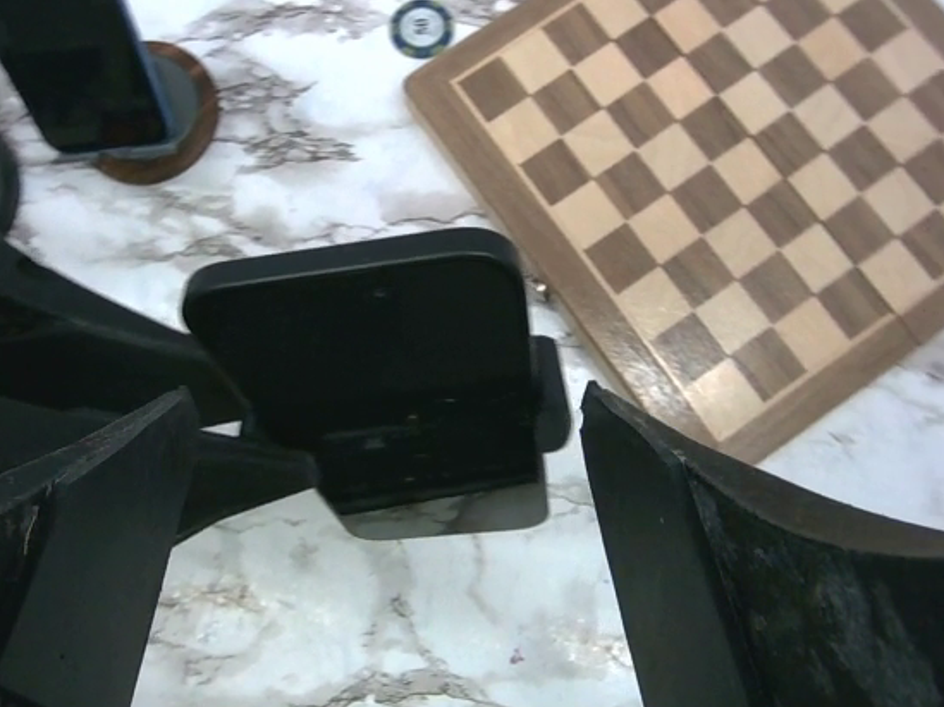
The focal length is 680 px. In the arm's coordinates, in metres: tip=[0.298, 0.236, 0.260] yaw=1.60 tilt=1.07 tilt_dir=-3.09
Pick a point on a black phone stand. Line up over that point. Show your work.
Black phone stand: at (446, 472)
Spot straight below the gripper: (392, 414)
Offset right in the image ≈ 0.013 m
Offset up in the image ≈ -0.014 m
Image right, in the arm's axes = (cos(yaw), sin(yaw)) = (cos(1.60), sin(1.60)) = (-0.029, 1.000)
Image up, in the arm's axes = (-sin(yaw), cos(yaw)) = (-1.000, -0.029)
Move = offset right × image right + offset up × image up = 0.013 × (-0.029, 1.000) + (-0.014) × (-1.000, -0.029) = (0.014, 0.013) m
Target = tip + move = (0.298, 0.236) + (0.014, 0.013) = (0.312, 0.249) m
Length of the move = √(0.014² + 0.013²) = 0.019 m
Lined up before the move (within 0.02 m)? 0.019 < 0.02, so yes
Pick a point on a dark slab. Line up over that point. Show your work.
Dark slab: at (50, 24)
Spot straight below the gripper: (392, 414)
Offset right in the image ≈ -0.169 m
Offset up in the image ≈ 0.193 m
Image right, in the arm's axes = (cos(yaw), sin(yaw)) = (cos(1.60), sin(1.60)) = (-0.029, 1.000)
Image up, in the arm's axes = (-sin(yaw), cos(yaw)) = (-1.000, -0.029)
Move = offset right × image right + offset up × image up = -0.169 × (-0.029, 1.000) + 0.193 × (-1.000, -0.029) = (-0.188, -0.175) m
Target = tip + move = (0.298, 0.236) + (-0.188, -0.175) = (0.110, 0.061) m
Length of the move = √((-0.188)² + (-0.175)²) = 0.257 m
Lined up before the move (within 0.02 m)? 0.257 ≥ 0.02, so no
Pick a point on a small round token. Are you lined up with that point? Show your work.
Small round token: at (422, 24)
Spot straight below the gripper: (392, 414)
Offset right in the image ≈ 0.004 m
Offset up in the image ≈ 0.257 m
Image right, in the arm's axes = (cos(yaw), sin(yaw)) = (cos(1.60), sin(1.60)) = (-0.029, 1.000)
Image up, in the arm's axes = (-sin(yaw), cos(yaw)) = (-1.000, -0.029)
Move = offset right × image right + offset up × image up = 0.004 × (-0.029, 1.000) + 0.257 × (-1.000, -0.029) = (-0.257, -0.003) m
Target = tip + move = (0.298, 0.236) + (-0.257, -0.003) = (0.041, 0.233) m
Length of the move = √((-0.257)² + (-0.003)²) = 0.257 m
Lined up (within 0.02 m)? 0.257 ≥ 0.02, so no
